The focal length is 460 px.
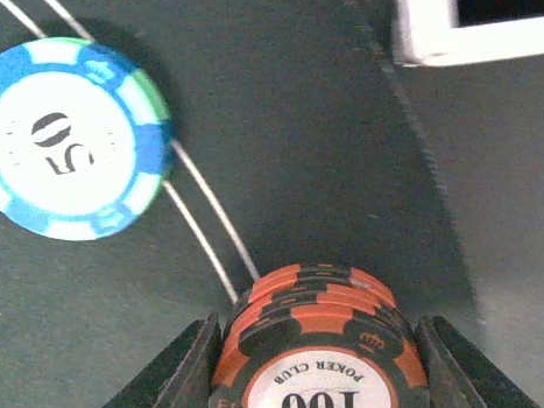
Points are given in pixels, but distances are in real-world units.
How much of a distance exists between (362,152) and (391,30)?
0.082 ft

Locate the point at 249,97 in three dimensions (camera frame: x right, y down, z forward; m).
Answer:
(-0.004, -0.022, 0.093)

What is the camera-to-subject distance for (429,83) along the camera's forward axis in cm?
9.1

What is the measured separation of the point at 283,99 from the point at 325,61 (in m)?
0.011

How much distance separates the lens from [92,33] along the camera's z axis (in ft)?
0.299

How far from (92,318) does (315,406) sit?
58 millimetres

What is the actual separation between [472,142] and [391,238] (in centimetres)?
2.7

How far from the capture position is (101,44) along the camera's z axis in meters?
0.092

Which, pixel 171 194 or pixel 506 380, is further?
pixel 171 194

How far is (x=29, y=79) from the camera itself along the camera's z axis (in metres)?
0.088

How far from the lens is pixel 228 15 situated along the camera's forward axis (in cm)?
8.8

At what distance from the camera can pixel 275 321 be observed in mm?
77

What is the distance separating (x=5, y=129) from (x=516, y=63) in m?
0.103

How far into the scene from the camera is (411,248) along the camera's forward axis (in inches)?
3.97

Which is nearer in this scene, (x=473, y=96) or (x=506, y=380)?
(x=506, y=380)

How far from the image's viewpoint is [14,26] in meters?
0.091

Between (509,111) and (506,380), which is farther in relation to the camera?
(509,111)

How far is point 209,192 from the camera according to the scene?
0.327 ft

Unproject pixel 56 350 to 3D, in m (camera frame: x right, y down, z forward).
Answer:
(-0.051, 0.035, 0.114)

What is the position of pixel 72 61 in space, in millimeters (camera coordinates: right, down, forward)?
(-37, -27, 86)

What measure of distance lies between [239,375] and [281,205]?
0.036 metres
